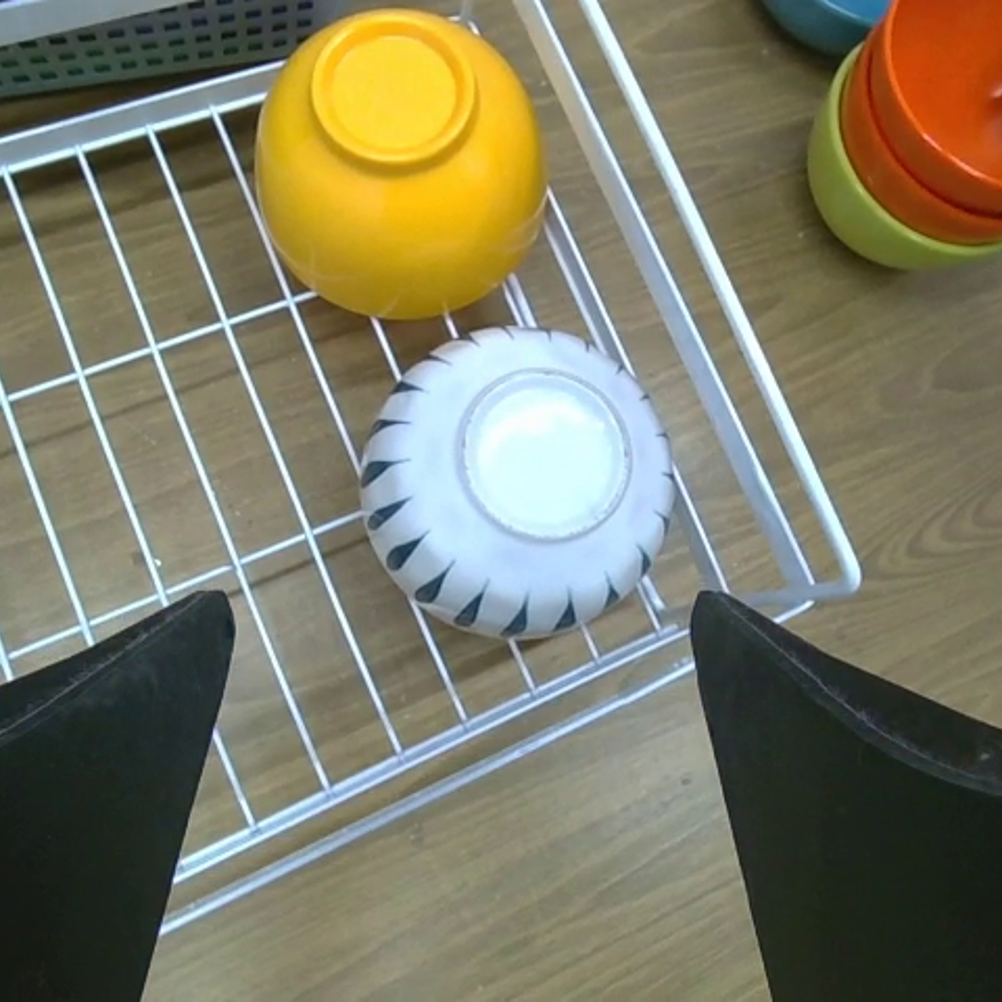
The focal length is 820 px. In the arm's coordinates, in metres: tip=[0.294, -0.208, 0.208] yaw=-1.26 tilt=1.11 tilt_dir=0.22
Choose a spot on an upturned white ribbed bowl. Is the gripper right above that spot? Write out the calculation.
Upturned white ribbed bowl: at (516, 481)
Spot straight below the gripper: (389, 663)
Offset right in the picture: about 0.030 m
Offset up in the picture: about 0.050 m
Picture right, in the arm's axes = (cos(yaw), sin(yaw)) = (cos(-1.26), sin(-1.26)) = (0.306, -0.952)
Picture up, in the arm's axes = (-sin(yaw), cos(yaw)) = (0.952, 0.306)
Move = offset right * picture right + offset up * picture up = 0.030 * (0.306, -0.952) + 0.050 * (0.952, 0.306) = (0.057, -0.013) m
New position = tip + move = (0.294, -0.208) + (0.057, -0.013) = (0.351, -0.221) m
Length of the move = sqrt(0.057^2 + (-0.013)^2) = 0.058 m
Lined up (within 0.02 m)? 0.058 >= 0.02, so no
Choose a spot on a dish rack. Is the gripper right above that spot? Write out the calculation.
Dish rack: at (30, 418)
Spot straight below the gripper: (389, 663)
Offset right in the picture: about -0.146 m
Offset up in the picture: about 0.094 m
Picture right, in the arm's axes = (cos(yaw), sin(yaw)) = (cos(-1.26), sin(-1.26)) = (0.306, -0.952)
Picture up, in the arm's axes = (-sin(yaw), cos(yaw)) = (0.952, 0.306)
Move = offset right * picture right + offset up * picture up = -0.146 * (0.306, -0.952) + 0.094 * (0.952, 0.306) = (0.045, 0.168) m
New position = tip + move = (0.294, -0.208) + (0.045, 0.168) = (0.339, -0.040) m
Length of the move = sqrt(0.045^2 + 0.168^2) = 0.174 m
Lined up (within 0.02 m)? 0.174 >= 0.02, so no
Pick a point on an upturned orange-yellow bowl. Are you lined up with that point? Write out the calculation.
Upturned orange-yellow bowl: at (399, 159)
Spot straight below the gripper: (389, 663)
Offset right in the picture: about -0.010 m
Offset up in the picture: about 0.150 m
Picture right, in the arm's axes = (cos(yaw), sin(yaw)) = (cos(-1.26), sin(-1.26)) = (0.306, -0.952)
Picture up, in the arm's axes = (-sin(yaw), cos(yaw)) = (0.952, 0.306)
Move = offset right * picture right + offset up * picture up = -0.010 * (0.306, -0.952) + 0.150 * (0.952, 0.306) = (0.140, 0.055) m
New position = tip + move = (0.294, -0.208) + (0.140, 0.055) = (0.434, -0.153) m
Length of the move = sqrt(0.140^2 + 0.055^2) = 0.150 m
Lined up (within 0.02 m)? 0.150 >= 0.02, so no
